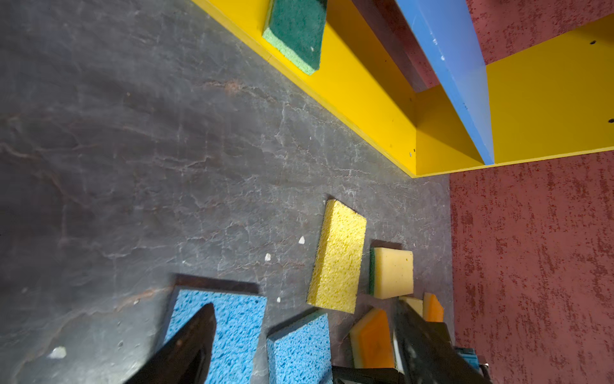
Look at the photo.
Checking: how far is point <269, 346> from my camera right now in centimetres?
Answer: About 20.9 centimeters.
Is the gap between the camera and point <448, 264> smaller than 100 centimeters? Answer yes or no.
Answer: Yes.
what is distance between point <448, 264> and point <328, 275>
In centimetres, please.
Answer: About 53.1 centimeters.
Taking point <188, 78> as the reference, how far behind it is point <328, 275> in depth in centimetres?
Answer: About 7.0 centimeters.
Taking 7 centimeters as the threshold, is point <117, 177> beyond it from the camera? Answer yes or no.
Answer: Yes.
